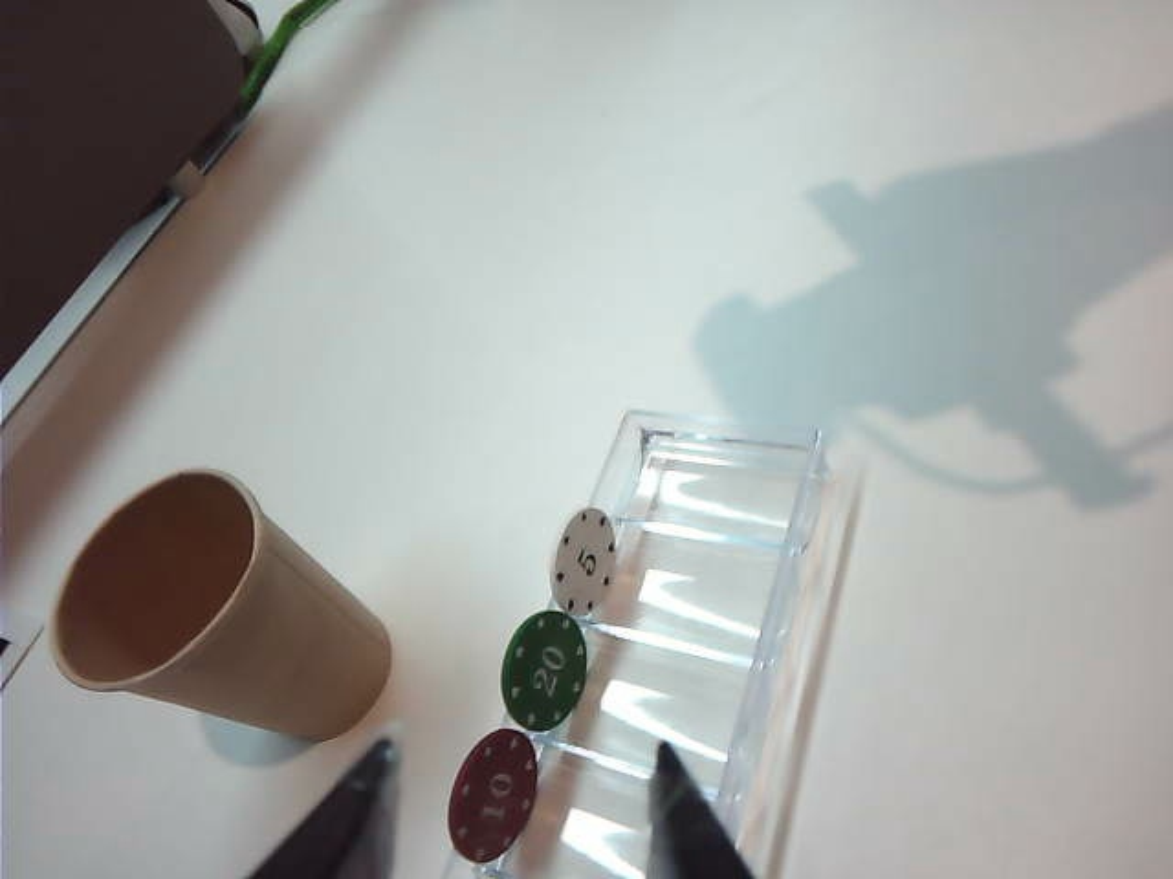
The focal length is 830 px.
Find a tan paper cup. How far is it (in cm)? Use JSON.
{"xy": [189, 605], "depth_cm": 30.3}
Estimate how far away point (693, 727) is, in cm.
26.5
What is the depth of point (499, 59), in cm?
56.0
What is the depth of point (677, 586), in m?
0.294
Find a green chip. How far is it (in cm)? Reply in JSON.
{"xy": [543, 669], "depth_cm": 26.9}
